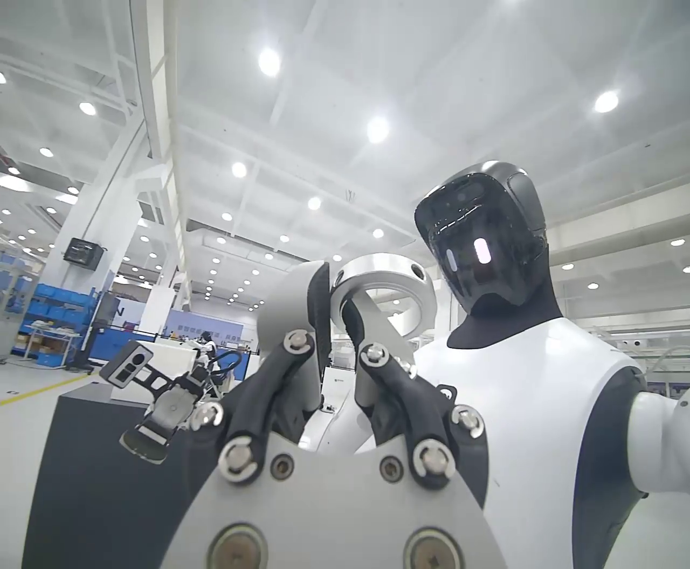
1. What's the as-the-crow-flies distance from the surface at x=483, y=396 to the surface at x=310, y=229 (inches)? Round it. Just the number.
279
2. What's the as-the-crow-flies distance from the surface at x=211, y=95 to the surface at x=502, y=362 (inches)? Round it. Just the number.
221
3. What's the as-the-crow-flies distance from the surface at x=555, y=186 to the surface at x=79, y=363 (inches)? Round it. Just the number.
385
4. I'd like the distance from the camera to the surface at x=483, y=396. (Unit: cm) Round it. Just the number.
28
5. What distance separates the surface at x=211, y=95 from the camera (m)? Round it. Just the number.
4.17
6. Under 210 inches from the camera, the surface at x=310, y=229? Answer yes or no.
No
